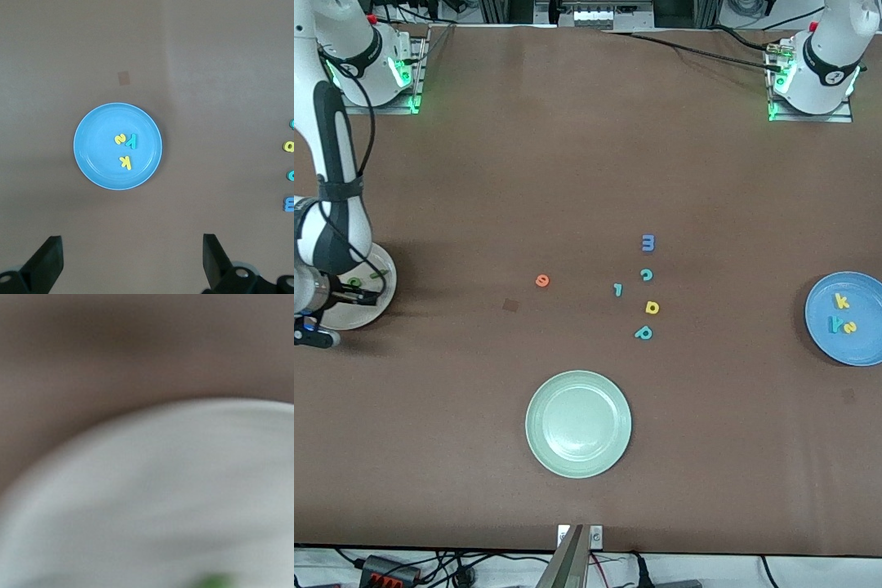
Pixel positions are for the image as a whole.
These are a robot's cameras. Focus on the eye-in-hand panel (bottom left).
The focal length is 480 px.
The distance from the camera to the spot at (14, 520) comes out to 0.174 m.
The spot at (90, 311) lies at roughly 0.172 m from the camera.
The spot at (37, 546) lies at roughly 0.191 m from the camera.
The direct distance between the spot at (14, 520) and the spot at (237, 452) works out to 0.089 m.
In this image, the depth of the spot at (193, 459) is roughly 0.189 m.
